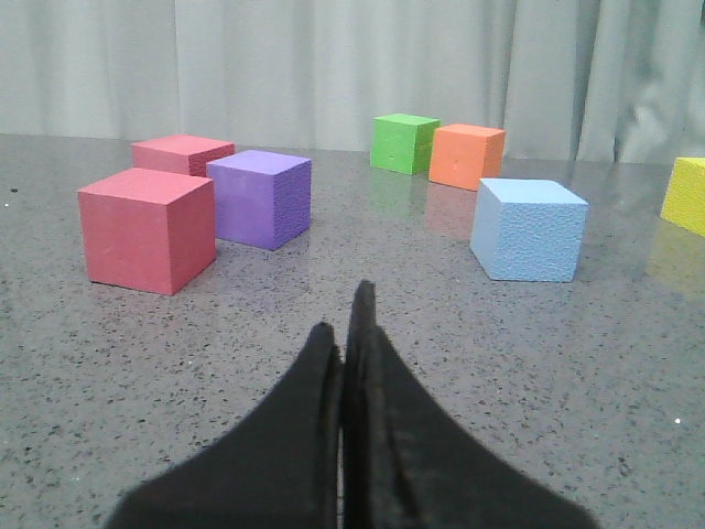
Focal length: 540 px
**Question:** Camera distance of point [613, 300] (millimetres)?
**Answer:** 365mm.

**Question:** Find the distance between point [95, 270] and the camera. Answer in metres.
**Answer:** 0.349m.

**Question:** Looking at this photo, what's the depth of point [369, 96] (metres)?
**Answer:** 0.738m.

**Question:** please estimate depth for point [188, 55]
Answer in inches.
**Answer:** 28.0in.

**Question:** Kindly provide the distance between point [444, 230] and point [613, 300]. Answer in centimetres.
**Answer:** 15.2cm.

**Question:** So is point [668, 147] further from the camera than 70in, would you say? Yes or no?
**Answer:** No.

